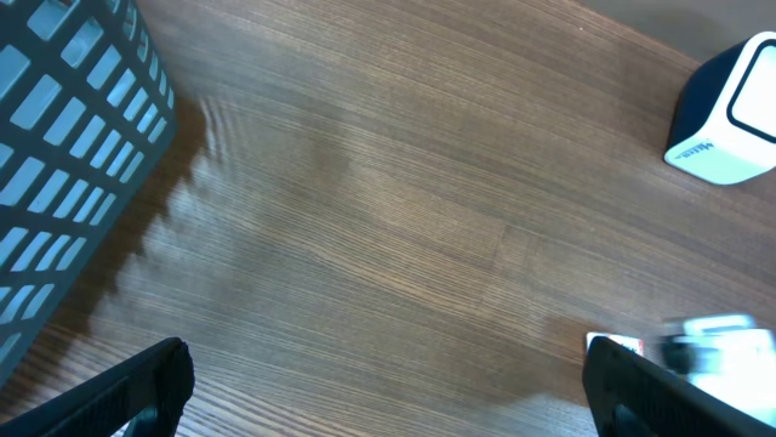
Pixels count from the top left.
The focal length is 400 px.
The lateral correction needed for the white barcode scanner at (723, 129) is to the right.
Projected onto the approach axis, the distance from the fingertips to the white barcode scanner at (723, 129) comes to 30 cm.
